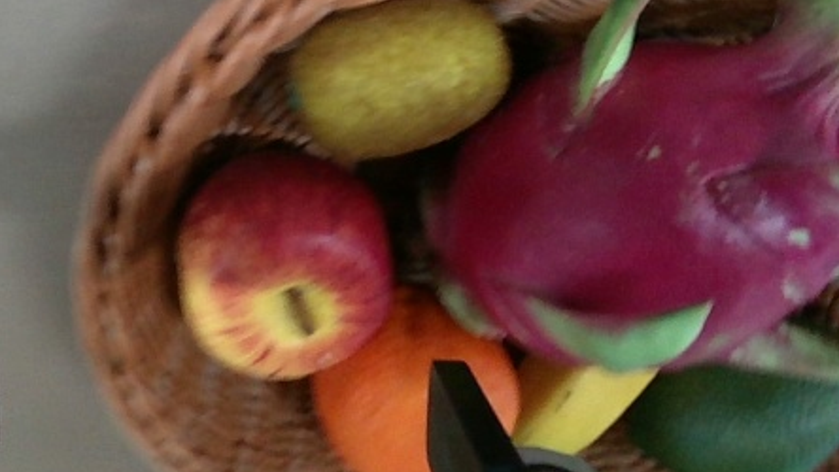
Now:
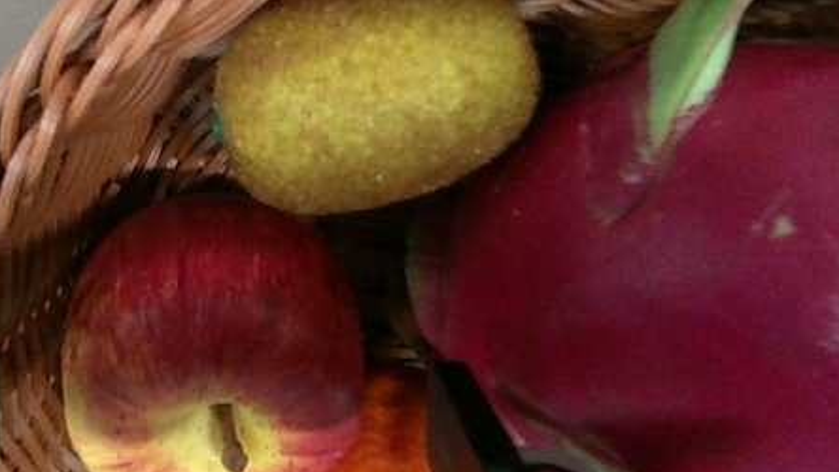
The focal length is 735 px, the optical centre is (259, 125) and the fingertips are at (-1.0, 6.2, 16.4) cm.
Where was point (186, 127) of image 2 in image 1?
[256, 104]
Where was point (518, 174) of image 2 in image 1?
[496, 130]
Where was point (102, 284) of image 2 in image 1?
[214, 208]
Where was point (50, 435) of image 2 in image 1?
[166, 322]
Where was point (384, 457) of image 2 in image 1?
[406, 336]
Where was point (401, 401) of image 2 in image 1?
[417, 300]
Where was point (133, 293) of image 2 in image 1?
[239, 212]
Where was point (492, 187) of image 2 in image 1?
[480, 139]
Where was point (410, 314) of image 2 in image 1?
[423, 231]
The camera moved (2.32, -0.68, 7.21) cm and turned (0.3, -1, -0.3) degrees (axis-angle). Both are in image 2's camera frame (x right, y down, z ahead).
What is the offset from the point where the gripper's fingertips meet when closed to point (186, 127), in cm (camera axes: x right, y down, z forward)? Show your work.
Match in image 1: (256, 104)
Lens distortion: small
Without the rotation = (256, 104) rotated by (-0.3, 1, 0.3) degrees = (269, 108)
Parallax in x = 269 - 186 = 83 px
Pixels from centre = 269 - 259 = 10 px
Depth = (focal length × move right - pixels from centre × move ahead) / parallax = (735 × 2.32 - 10 × 7.21) / 83 = (1705.2 - 72.1) / 83 = 1633.1 / 83 = 19.7 cm
Right of the camera = (x - centre x) × depth / focal length = (186 - 259) × 19.7 / 735 = -2.0 cm
Down from the camera = (y - centre y) × depth / focal length = (127 - 125) × 19.7 / 735 = 0.1 cm
From the fingertips = (right, down, depth) - fingertips = (-2.0, 0.1, 19.7) - (-1.0, 6.2, 16.4) = (-1.0, -6.1, 3.3) cm
Between the fingers? no
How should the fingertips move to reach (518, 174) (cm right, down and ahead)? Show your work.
Match in image 1: (496, 130)
Lens distortion: small
Without the rotation = (496, 130) rotated by (-0.3, 1, 0.3) degrees = (510, 135)
Parallax in y = 135 - 174 = -39 px
Pixels from centre = 135 - 125 = 10 px
Depth = (focal length × move down - pixels from centre × move ahead) / parallax = (735 × (-0.68) - 10 × 7.21) / (-39) = (-499.8 - 72.1) / (-39) = -571.9 / (-39) = 14.7 cm
Right of the camera = (x - centre x) × depth / focal length = (518 - 259) × 14.7 / 735 = 5.2 cm
Down from the camera = (y - centre y) × depth / focal length = (174 - 125) × 14.7 / 735 = 1.0 cm
From the fingertips = (right, down, depth) - fingertips = (5.2, 1.0, 14.7) - (-1.0, 6.2, 16.4) = (6.2, -5.2, -1.7) cm
Between the fingers? no
